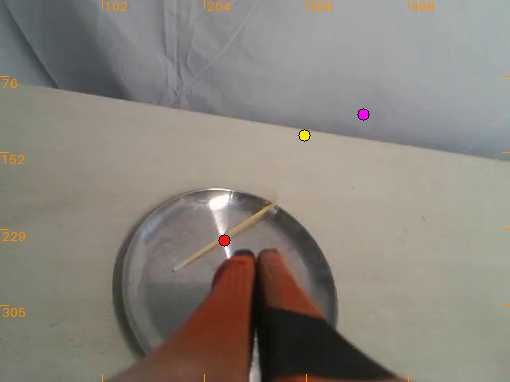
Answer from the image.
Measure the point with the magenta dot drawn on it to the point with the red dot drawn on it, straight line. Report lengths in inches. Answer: 18.2 inches
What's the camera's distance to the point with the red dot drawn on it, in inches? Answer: 20.2 inches
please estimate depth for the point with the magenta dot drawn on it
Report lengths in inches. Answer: 32.4 inches
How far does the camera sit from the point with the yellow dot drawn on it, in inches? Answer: 28.4 inches
